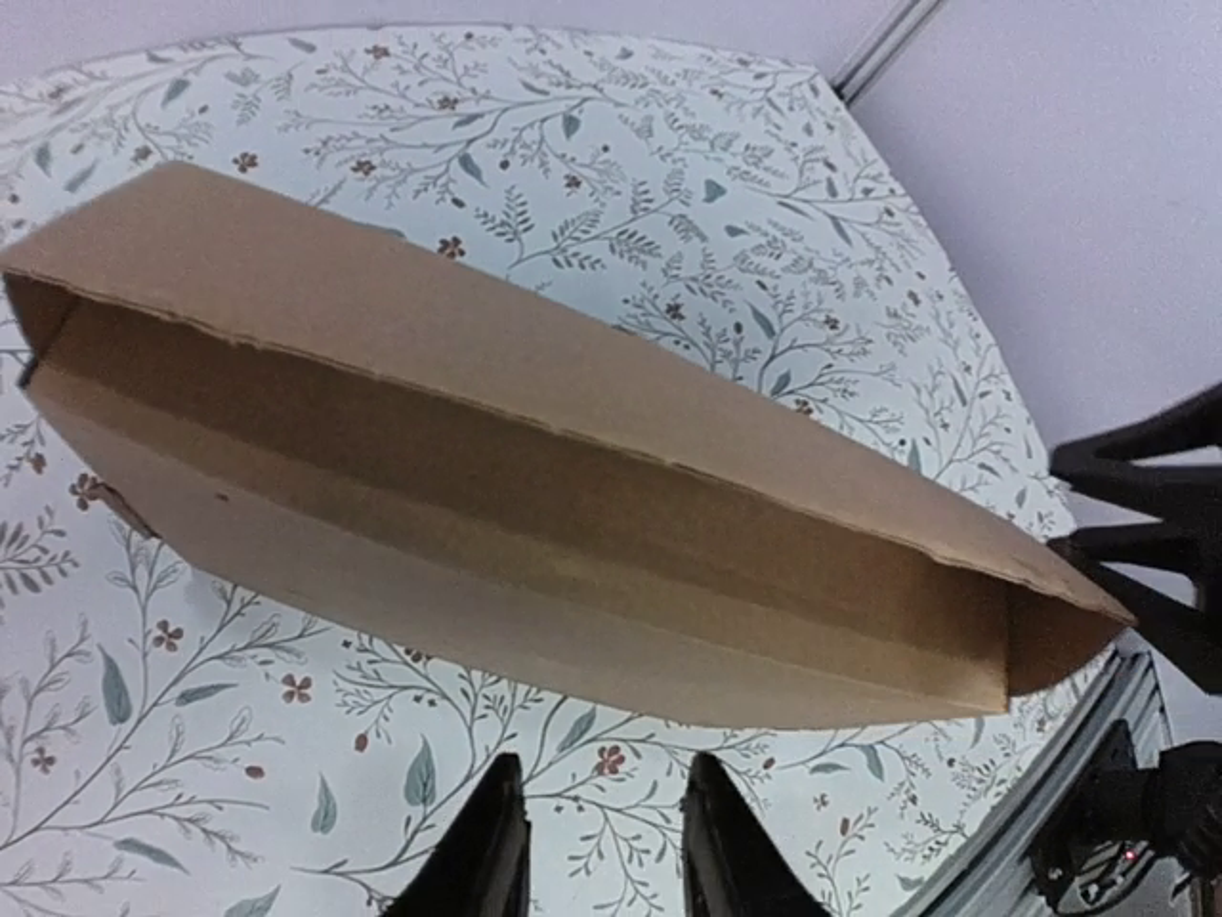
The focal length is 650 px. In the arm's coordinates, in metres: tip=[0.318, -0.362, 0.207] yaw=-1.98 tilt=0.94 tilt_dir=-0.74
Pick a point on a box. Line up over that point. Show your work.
Box: pixel (774, 543)
Going straight down, the gripper lands at: (421, 744)
Error right in the picture ≈ 0.046 m
Error up in the picture ≈ 0.049 m
Picture right, in the arm's axes = (cos(yaw), sin(yaw)) = (cos(-1.98), sin(-1.98)) = (-0.398, -0.917)
Picture up, in the arm's axes = (-sin(yaw), cos(yaw)) = (0.917, -0.398)
Move = error right × picture right + error up × picture up = 0.046 × (-0.398, -0.917) + 0.049 × (0.917, -0.398) = (0.027, -0.062) m
New position = tip + move = (0.318, -0.362) + (0.027, -0.062) = (0.345, -0.424) m
Length of the move = √(0.027² + (-0.062)²) = 0.068 m
Lined up before the move (within 0.02 m)? 0.068 ≥ 0.02, so no
